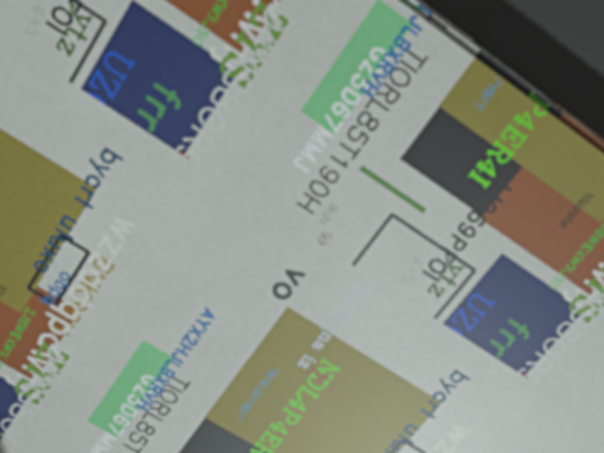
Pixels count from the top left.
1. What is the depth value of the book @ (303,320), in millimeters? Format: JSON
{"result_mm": 112}
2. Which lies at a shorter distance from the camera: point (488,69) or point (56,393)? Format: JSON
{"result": "point (488,69)"}
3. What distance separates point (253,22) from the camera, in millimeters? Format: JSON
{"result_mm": 98}
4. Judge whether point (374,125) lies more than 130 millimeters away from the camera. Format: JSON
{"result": false}
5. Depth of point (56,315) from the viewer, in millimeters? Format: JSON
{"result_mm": 114}
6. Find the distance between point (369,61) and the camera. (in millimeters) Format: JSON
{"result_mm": 99}
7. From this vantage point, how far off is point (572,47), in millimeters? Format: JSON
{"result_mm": 106}
